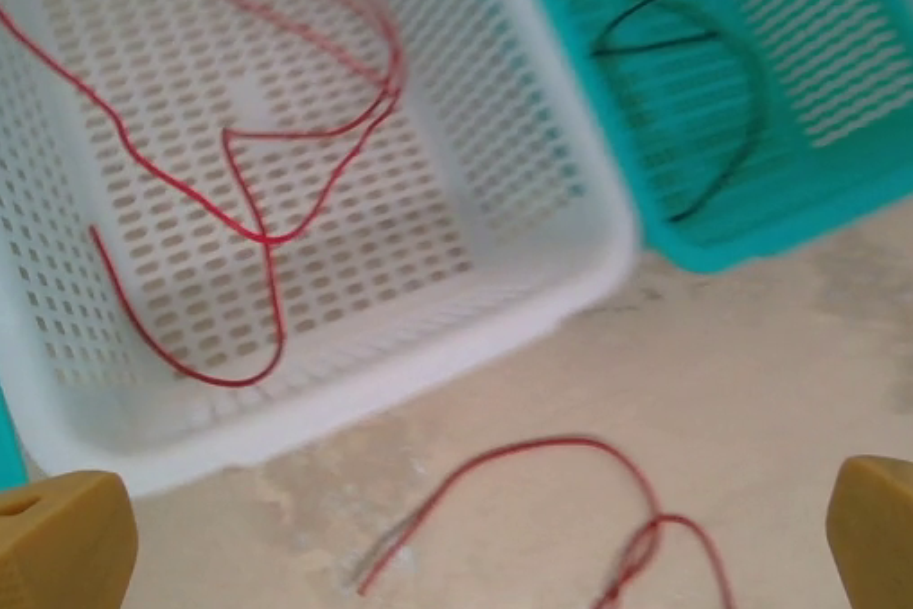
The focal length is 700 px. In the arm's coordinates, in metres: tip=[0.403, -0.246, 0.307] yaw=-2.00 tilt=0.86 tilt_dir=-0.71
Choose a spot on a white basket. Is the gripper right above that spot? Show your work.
White basket: at (480, 223)
Where the gripper would land: (294, 496)
Offset right in the picture ≈ 0.091 m
Offset up in the picture ≈ 0.152 m
Picture right, in the arm's axes = (cos(yaw), sin(yaw)) = (cos(-2.00), sin(-2.00)) = (-0.416, -0.909)
Picture up, in the arm's axes = (-sin(yaw), cos(yaw)) = (0.909, -0.416)
Move = offset right · picture right + offset up · picture up = 0.091 · (-0.416, -0.909) + 0.152 · (0.909, -0.416) = (0.100, -0.146) m
New position = tip + move = (0.403, -0.246) + (0.100, -0.146) = (0.503, -0.392) m
Distance to move = √(0.100² + (-0.146)²) = 0.177 m
Lined up (within 0.02 m)? 0.177 ≥ 0.02, so no
